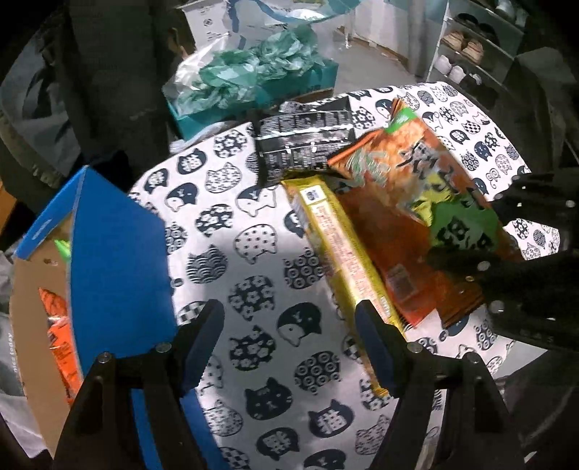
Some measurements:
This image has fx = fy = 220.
<question>Estimate the real-world distance between the blue box at pixel (116, 260) and the surface at (332, 82). Measure in mm. Leave out the unit.</question>
<answer>497</answer>
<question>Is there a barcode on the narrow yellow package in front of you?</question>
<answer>Yes, there is a barcode near one end of it.</answer>
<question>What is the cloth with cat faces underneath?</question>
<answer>The yellow package and the shiny packets</answer>
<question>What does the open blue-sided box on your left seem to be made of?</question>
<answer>It seems to be made of cardboard.</answer>
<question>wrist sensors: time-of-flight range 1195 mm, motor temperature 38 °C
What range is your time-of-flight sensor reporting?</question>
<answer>The time-of-flight sensor reports 1195 mm.</answer>
